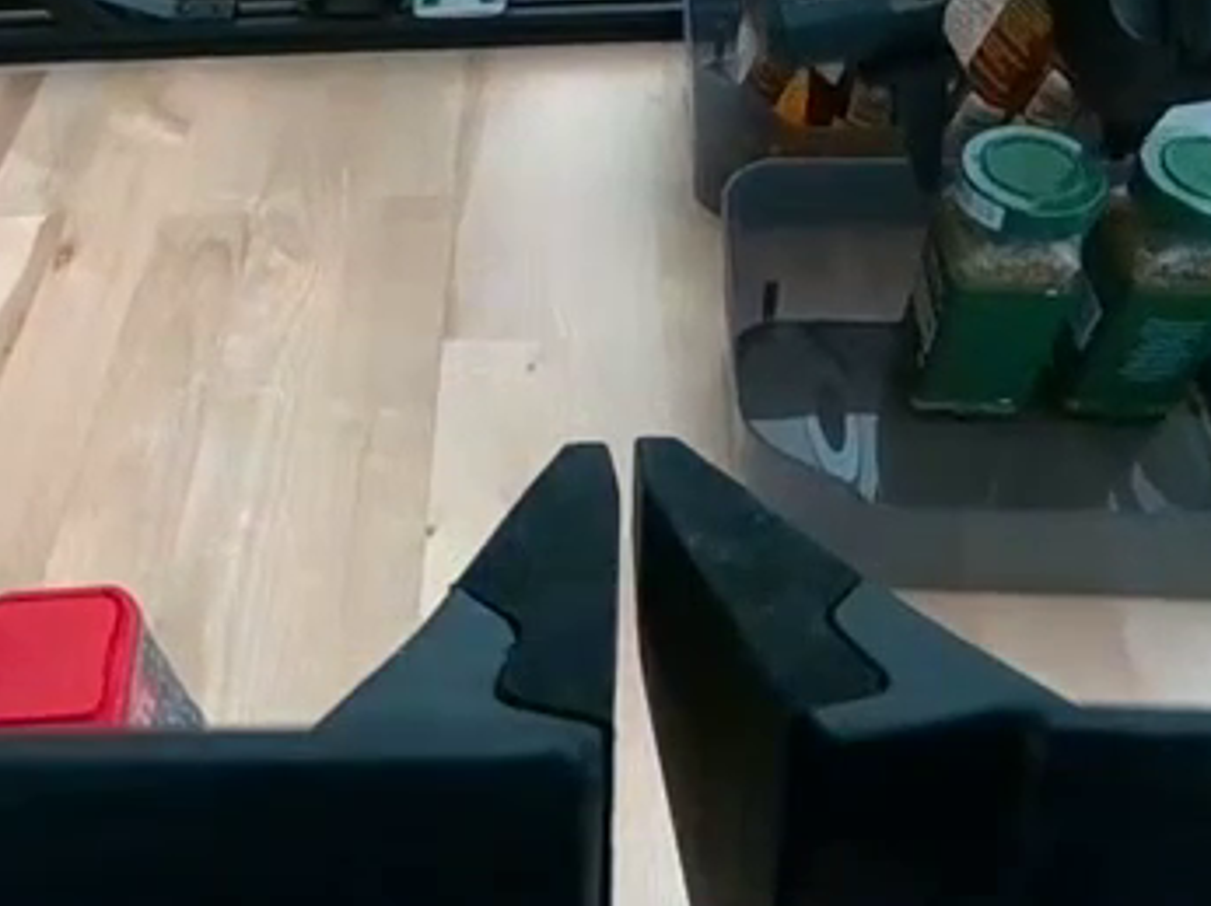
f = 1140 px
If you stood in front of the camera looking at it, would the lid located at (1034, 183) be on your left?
yes
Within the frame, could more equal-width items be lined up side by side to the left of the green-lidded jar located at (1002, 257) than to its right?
yes
